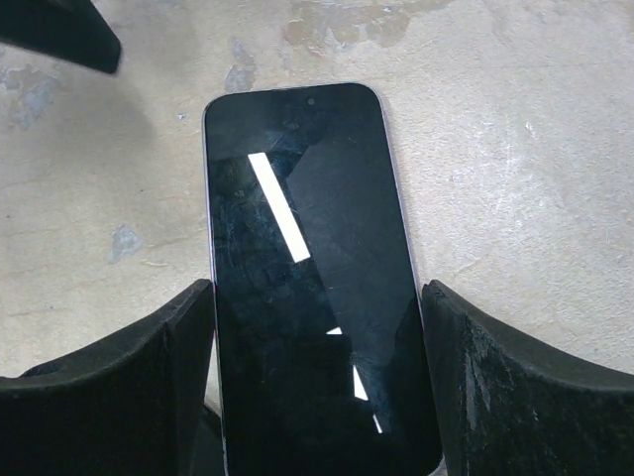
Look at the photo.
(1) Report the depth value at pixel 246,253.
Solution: Approximately 156 mm.
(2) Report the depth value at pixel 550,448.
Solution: Approximately 65 mm.
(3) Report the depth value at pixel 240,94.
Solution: Approximately 173 mm.
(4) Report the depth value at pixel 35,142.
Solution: Approximately 229 mm.
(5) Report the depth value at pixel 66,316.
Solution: Approximately 194 mm.
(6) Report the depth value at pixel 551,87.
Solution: Approximately 163 mm.
